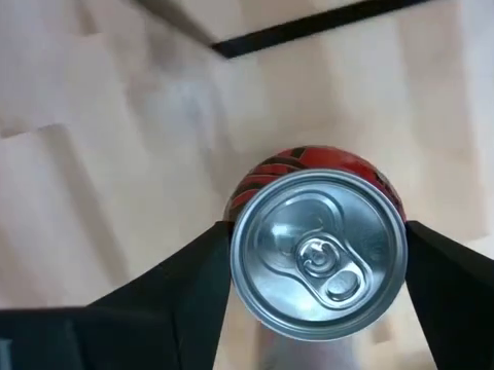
From the end effector fingertips to the red can @ x=318, y=255 it is eight millimetres.
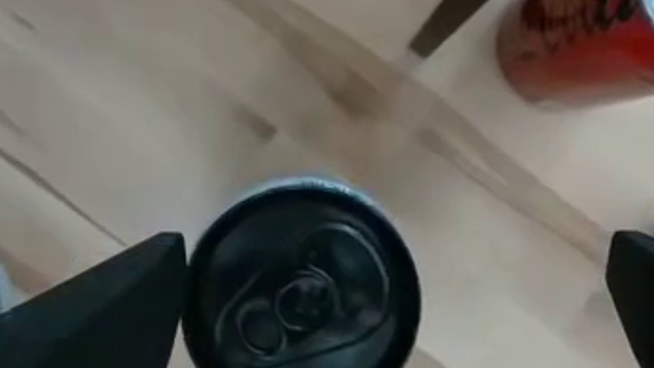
From the end effector fingertips to the black-topped can it is forty millimetres.
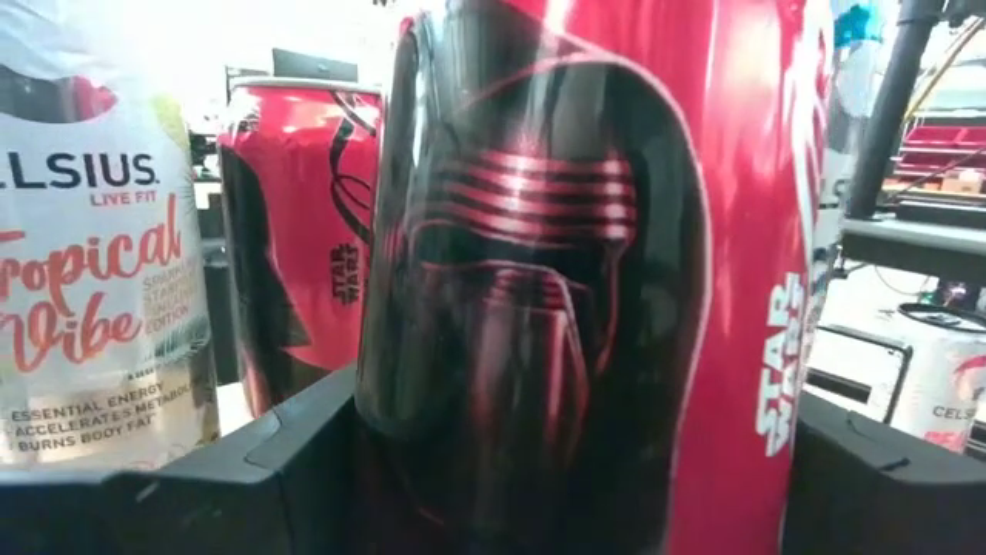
From the end effector fingertips to the pale can @ x=93, y=262 it is one hundred four millimetres.
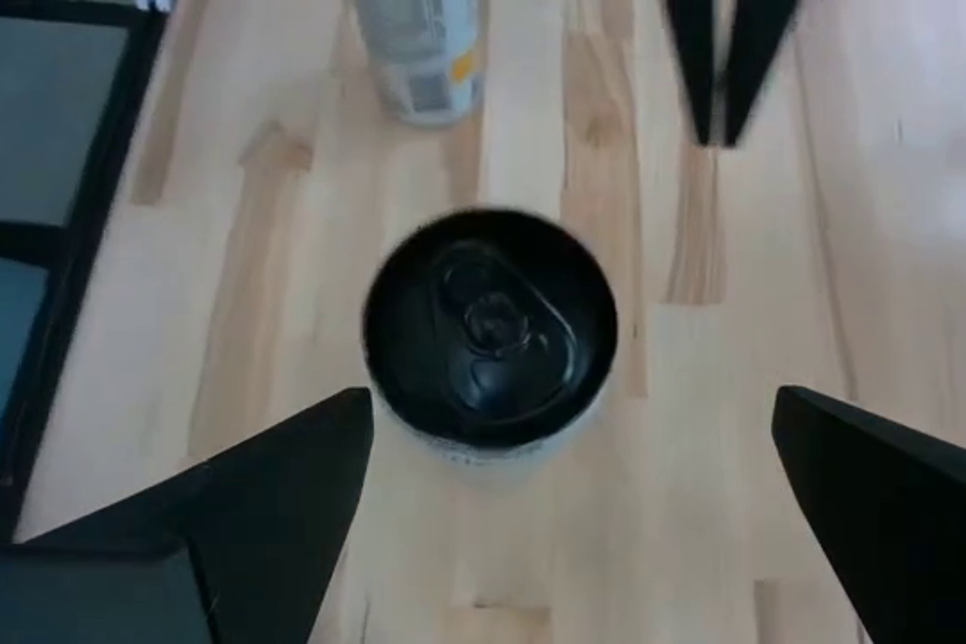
From the end effector fingertips to the black-topped white beverage can @ x=491, y=340 it is twenty-eight millimetres.
